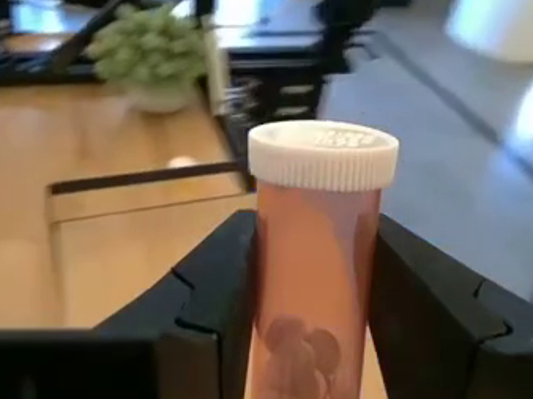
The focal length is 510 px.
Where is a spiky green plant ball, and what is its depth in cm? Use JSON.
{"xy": [145, 49], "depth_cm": 66.5}
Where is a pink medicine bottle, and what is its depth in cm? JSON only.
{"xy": [320, 161], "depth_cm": 9.1}
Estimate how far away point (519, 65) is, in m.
3.024
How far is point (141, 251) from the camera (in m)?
0.546
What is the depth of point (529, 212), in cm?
187.6
